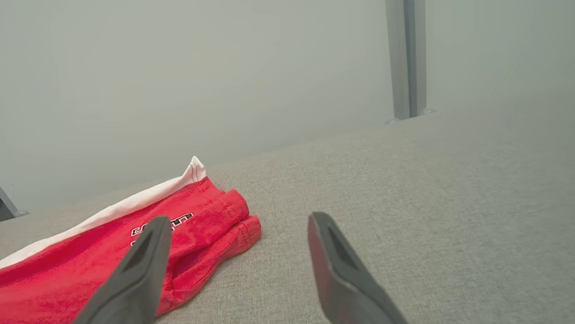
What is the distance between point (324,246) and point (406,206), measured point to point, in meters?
Around 0.200 meters
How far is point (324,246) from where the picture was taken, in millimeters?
Around 91 millimeters
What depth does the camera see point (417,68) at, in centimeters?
Around 70.0 centimeters
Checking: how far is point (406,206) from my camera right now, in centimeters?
Around 27.4 centimeters
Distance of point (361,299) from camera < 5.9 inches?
Yes
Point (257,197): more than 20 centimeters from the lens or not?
Yes
